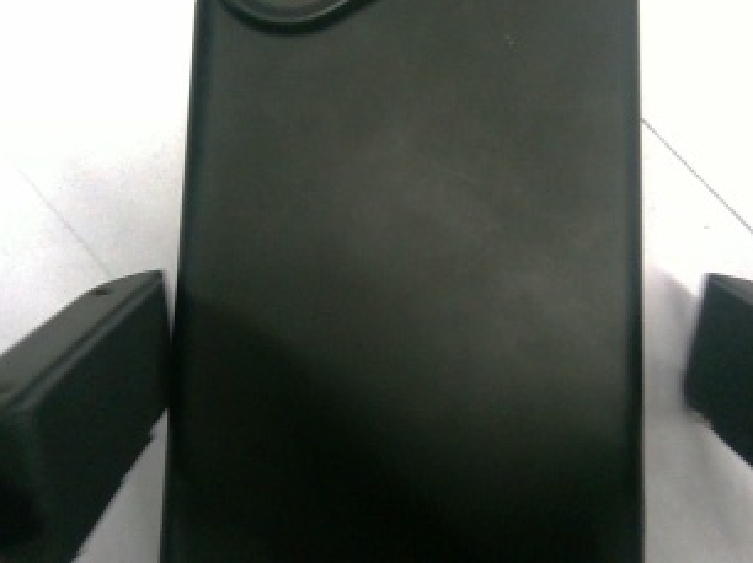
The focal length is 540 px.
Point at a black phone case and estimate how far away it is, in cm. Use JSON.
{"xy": [407, 416], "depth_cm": 7.9}
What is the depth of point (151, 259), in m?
0.098
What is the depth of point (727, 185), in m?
0.098
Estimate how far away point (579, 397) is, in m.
0.078
